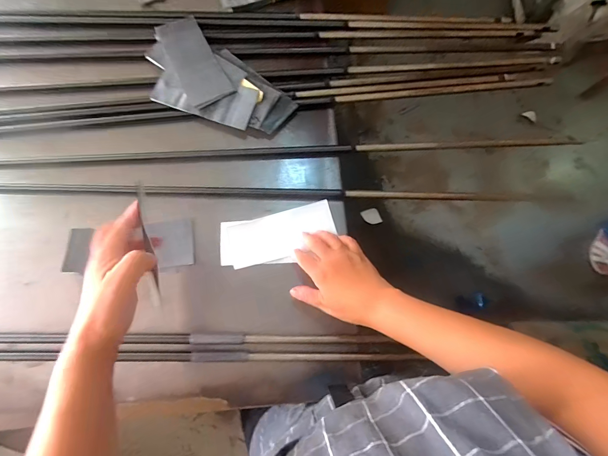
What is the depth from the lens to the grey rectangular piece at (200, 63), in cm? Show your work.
Opposite edges: (171, 22), (215, 101)
Real span across the line of sight ≈ 14.7 cm
Span in pixels = √((215 − 171)² + (101 − 22)²) = 90 px
Focal length ≈ 310 px
Depth = focal length × real span ÷ span in pixels = 310 × 14.7 ÷ 90 = 50.6 cm
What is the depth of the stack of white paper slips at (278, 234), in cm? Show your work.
Opposite edges: (220, 252), (335, 226)
Real span across the line of sight ≈ 17.8 cm
Span in pixels = √((335 − 220)² + (252 − 226)²) = 118 px
Depth = focal length × real span ÷ span in pixels = 310 × 17.8 ÷ 118 = 46.8 cm
